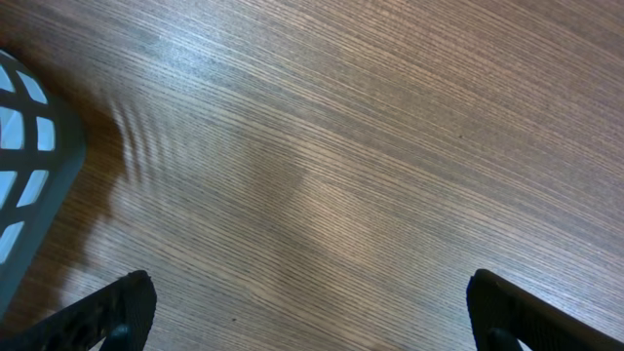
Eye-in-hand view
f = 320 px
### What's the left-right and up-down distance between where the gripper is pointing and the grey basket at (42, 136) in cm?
Left 14.0 centimeters and up 1.9 centimeters

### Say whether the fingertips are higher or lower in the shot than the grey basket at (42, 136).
Lower

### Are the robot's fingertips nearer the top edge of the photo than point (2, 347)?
Yes

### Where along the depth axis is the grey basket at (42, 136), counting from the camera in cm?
Approx. 16.3 centimeters

